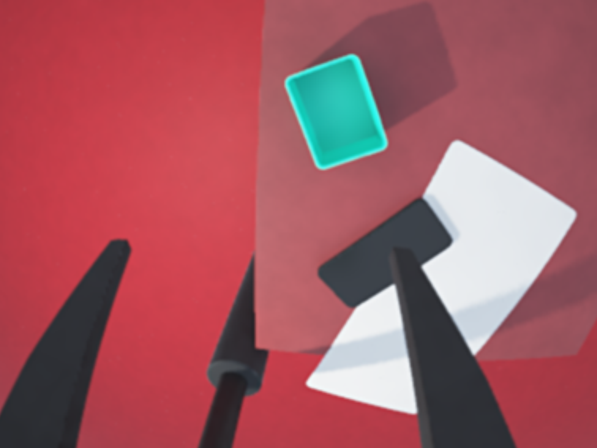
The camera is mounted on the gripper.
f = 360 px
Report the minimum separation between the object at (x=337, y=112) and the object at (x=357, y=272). 8 cm
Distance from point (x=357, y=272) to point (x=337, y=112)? 19 cm
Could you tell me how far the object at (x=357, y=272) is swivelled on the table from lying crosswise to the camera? 41 degrees
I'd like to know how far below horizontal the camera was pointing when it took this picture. 64 degrees
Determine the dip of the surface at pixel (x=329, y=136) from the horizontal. 0 degrees
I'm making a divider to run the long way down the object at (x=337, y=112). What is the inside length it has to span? 9 cm
